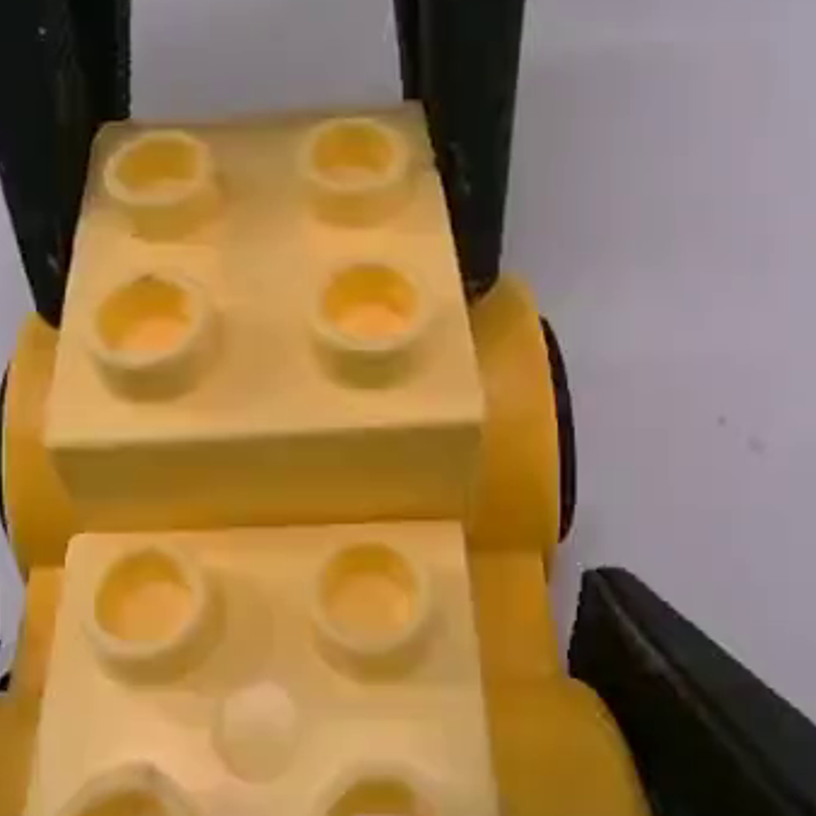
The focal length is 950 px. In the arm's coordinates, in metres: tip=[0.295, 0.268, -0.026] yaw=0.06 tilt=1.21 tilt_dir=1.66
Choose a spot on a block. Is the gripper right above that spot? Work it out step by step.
Block: at (264, 689)
Going straight down, the gripper lands at: (297, 630)
Error right in the picture ≈ 0.000 m
Error up in the picture ≈ -0.015 m
Picture right, in the arm's axes = (cos(yaw), sin(yaw)) = (cos(0.06), sin(0.06)) = (0.998, 0.060)
Picture up, in the arm's axes = (-sin(yaw), cos(yaw)) = (-0.060, 0.998)
Move = error right × picture right + error up × picture up = 0.000 × (0.998, 0.060) + (-0.015) × (-0.060, 0.998) = (0.001, -0.015) m
New position = tip + move = (0.295, 0.268) + (0.001, -0.015) = (0.296, 0.253) m
Length of the move = √(0.001² + (-0.015)²) = 0.015 m
Lined up (within 0.02 m)? 0.015 < 0.02, so yes
